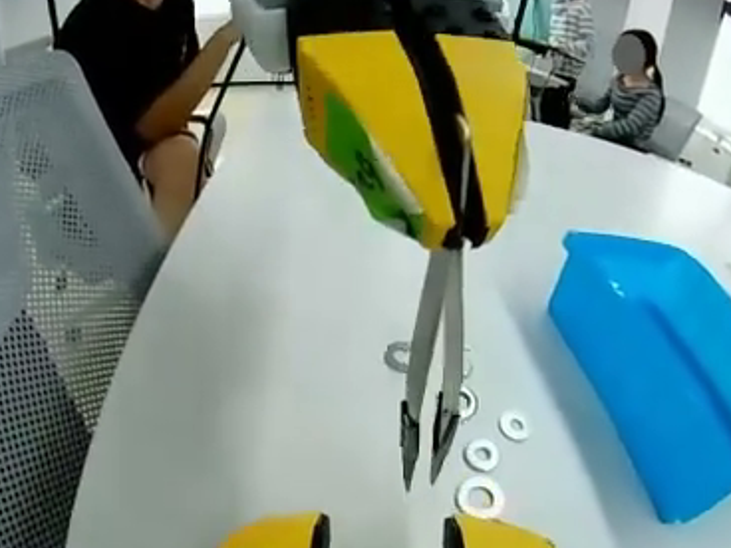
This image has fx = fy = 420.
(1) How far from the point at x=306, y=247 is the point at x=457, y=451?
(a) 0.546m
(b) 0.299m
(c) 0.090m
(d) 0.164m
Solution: d
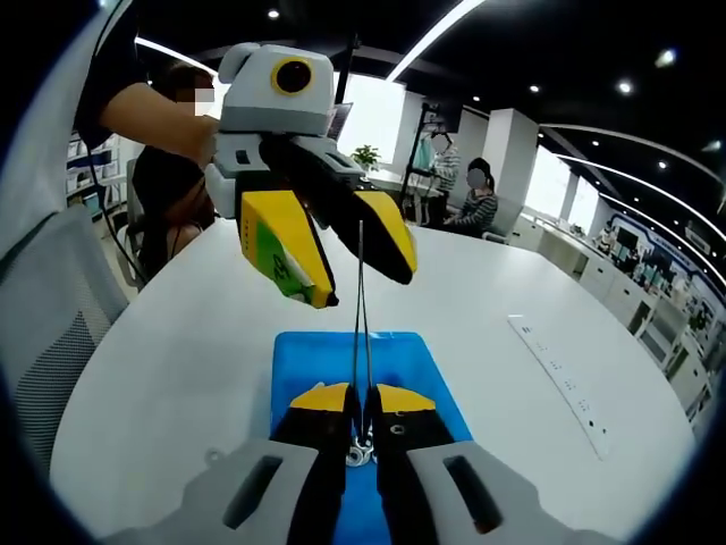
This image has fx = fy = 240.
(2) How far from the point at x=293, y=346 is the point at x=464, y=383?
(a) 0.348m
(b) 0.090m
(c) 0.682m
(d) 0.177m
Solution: d
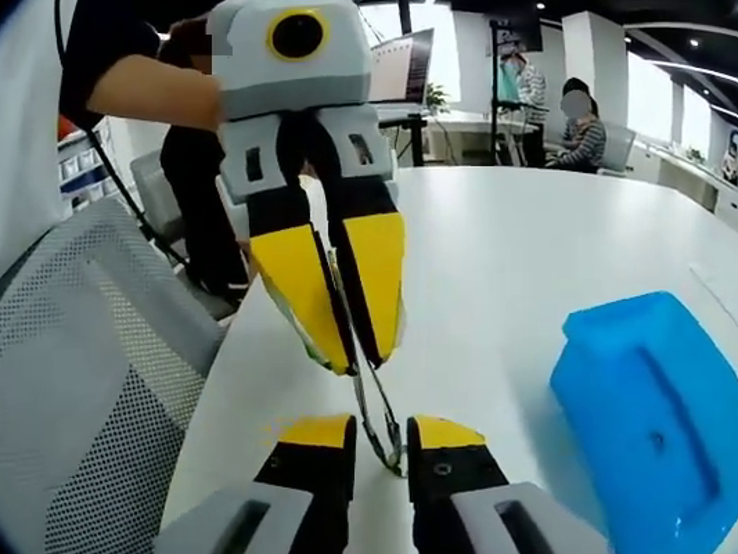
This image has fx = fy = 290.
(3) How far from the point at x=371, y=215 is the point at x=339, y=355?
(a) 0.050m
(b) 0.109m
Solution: a
